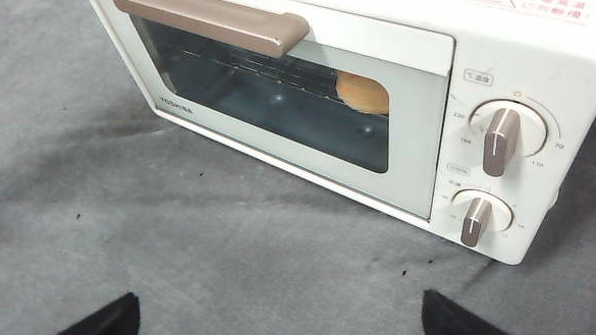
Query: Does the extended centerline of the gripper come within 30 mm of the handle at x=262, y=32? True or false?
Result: false
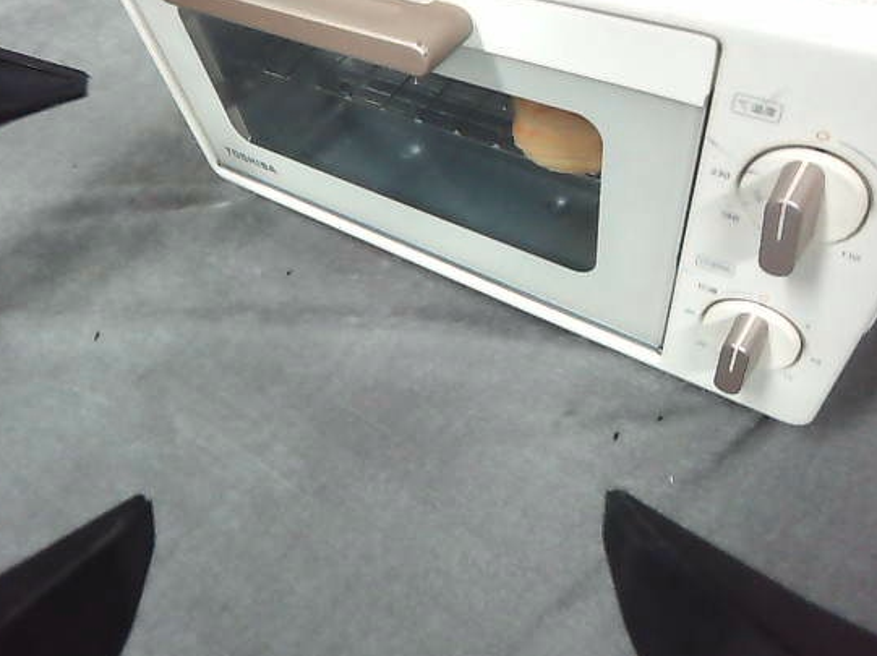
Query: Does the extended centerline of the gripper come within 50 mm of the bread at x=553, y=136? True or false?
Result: false
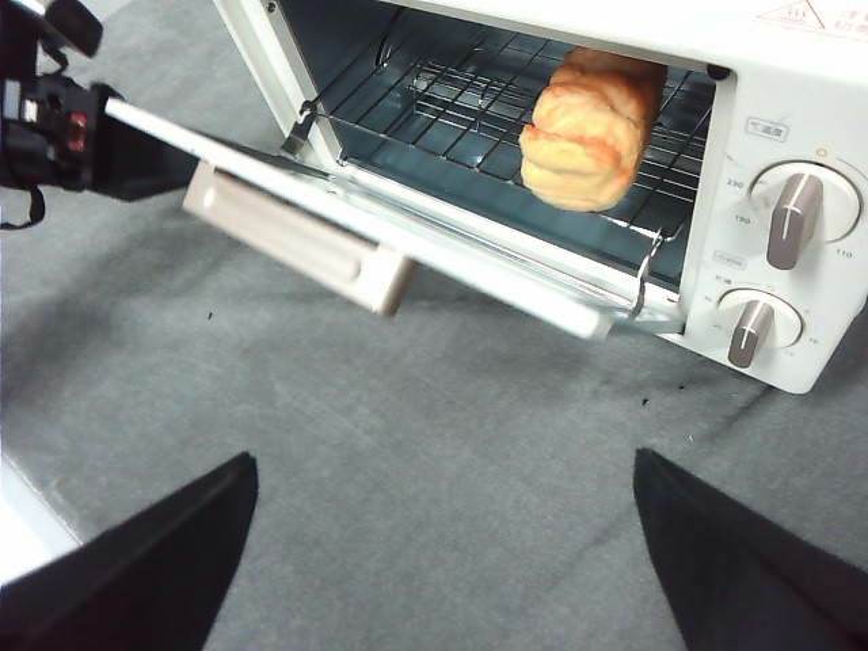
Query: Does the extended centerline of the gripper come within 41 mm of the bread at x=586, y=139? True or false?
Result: false
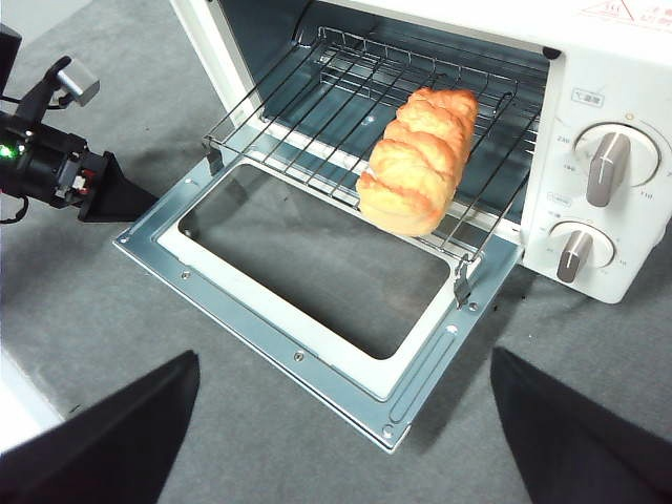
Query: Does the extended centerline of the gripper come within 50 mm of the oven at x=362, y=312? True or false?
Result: false
